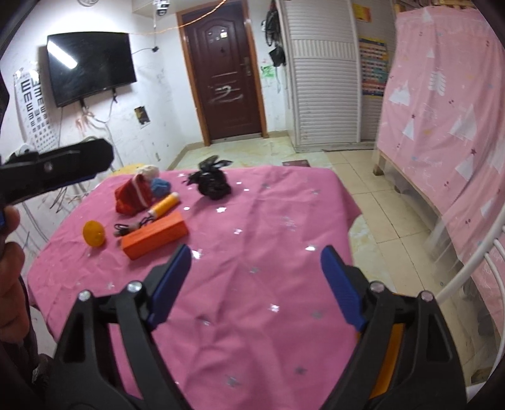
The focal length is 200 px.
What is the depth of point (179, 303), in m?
0.16
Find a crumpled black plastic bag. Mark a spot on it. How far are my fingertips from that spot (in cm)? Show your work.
Where the fingertips would meet: pixel (257, 252), depth ≈ 12.9 cm
Crumpled black plastic bag: pixel (212, 183), depth ≈ 27.8 cm
Ahead = object depth − fingertip depth = 27.8 − 12.9 = 14.9 cm
Right of the fingertips ≈ -6.5 cm
Down from the fingertips ≈ -6.0 cm
Straight-line distance = √(ahead² + right² + down²) = √(14.9² + (-6.5)² + (-6.0)²) = 17.3 cm
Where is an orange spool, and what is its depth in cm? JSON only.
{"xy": [164, 205], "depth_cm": 27.3}
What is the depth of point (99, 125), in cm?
101.7
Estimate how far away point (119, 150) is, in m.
1.28
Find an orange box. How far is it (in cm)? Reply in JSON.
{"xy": [154, 235], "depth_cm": 21.0}
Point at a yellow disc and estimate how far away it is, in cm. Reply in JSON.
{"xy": [93, 233], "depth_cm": 21.7}
